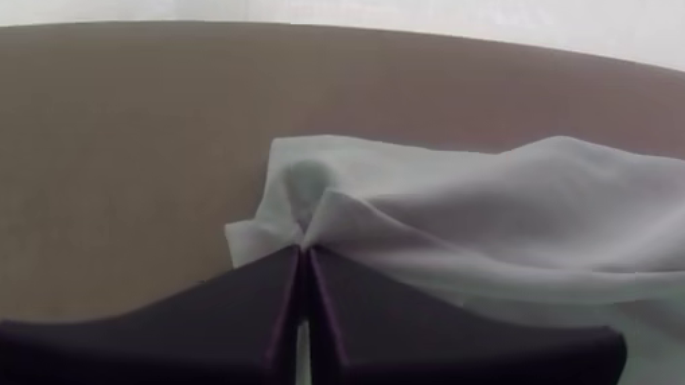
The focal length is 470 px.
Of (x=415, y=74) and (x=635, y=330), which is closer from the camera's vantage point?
(x=635, y=330)

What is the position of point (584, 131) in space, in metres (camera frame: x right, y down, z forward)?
(0.154, -0.034, 0.264)

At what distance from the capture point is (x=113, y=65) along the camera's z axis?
0.811 feet

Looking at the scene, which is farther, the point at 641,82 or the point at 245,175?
the point at 641,82

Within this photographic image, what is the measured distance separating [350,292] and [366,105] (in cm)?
19.1

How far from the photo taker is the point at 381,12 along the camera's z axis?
17.42 inches

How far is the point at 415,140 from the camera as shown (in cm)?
24.2

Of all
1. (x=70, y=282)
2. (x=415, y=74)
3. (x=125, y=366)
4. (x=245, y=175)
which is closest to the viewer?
(x=125, y=366)

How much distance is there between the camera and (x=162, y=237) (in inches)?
7.56

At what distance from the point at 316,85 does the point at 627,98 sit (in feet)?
0.752

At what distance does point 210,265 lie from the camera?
0.617 ft

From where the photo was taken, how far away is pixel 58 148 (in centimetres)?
20.8

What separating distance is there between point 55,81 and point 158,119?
3.11 inches

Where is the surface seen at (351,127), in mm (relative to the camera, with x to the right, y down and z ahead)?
(5, -34, 242)

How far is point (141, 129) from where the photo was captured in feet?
0.732

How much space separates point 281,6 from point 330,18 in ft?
0.165

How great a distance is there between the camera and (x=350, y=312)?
2.54 inches

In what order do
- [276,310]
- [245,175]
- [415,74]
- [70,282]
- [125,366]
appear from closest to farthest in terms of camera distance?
[125,366] < [276,310] < [70,282] < [245,175] < [415,74]

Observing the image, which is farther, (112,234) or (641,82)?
(641,82)

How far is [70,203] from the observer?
0.633 feet

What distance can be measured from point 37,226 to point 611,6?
55.8 centimetres

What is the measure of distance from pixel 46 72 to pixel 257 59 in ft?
0.444

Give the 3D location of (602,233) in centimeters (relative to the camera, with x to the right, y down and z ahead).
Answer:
(12.4, 2.3, 19.7)
